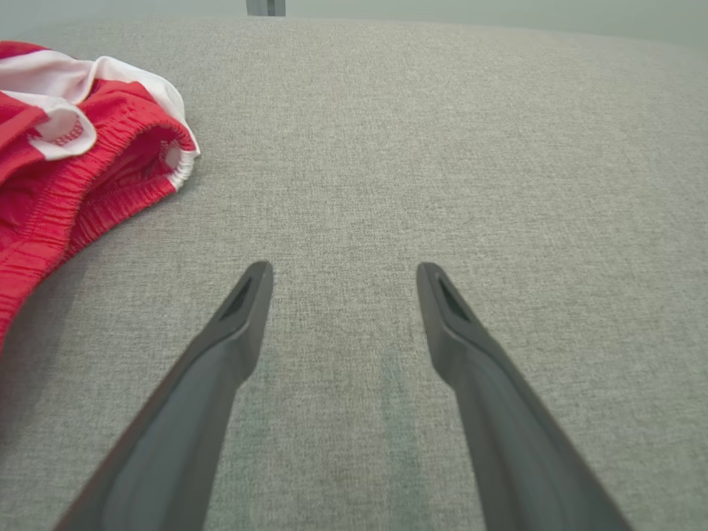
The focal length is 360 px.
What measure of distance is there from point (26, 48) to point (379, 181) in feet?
0.59

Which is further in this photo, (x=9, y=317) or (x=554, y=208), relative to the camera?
(x=554, y=208)

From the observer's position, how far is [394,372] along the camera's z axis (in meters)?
0.14

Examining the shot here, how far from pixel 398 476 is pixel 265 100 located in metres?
0.21

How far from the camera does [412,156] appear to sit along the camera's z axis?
7.68 inches

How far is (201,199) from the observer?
0.17 meters

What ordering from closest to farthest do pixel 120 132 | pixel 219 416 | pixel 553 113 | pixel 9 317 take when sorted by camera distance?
pixel 219 416, pixel 9 317, pixel 120 132, pixel 553 113

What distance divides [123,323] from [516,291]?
6.37 inches

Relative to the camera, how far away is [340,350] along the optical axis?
14.0cm

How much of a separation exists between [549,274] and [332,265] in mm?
97

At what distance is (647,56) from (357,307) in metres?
0.37

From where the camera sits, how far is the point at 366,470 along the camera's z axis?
0.12 m

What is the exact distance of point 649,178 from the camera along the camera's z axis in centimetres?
20.6

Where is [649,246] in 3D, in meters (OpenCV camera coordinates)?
(0.143, -0.009, 0.180)

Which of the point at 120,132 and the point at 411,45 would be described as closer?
the point at 120,132

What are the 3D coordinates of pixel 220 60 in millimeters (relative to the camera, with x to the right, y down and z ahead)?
(-93, -144, 240)

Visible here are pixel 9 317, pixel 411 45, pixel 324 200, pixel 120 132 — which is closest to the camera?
pixel 9 317

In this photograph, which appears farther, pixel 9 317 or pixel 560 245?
pixel 560 245

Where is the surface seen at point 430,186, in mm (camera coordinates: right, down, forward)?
(38, -40, 184)

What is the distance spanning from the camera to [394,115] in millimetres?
214

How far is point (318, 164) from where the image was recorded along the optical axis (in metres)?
0.19

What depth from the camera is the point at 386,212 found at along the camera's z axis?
0.17m

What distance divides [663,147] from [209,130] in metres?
0.28
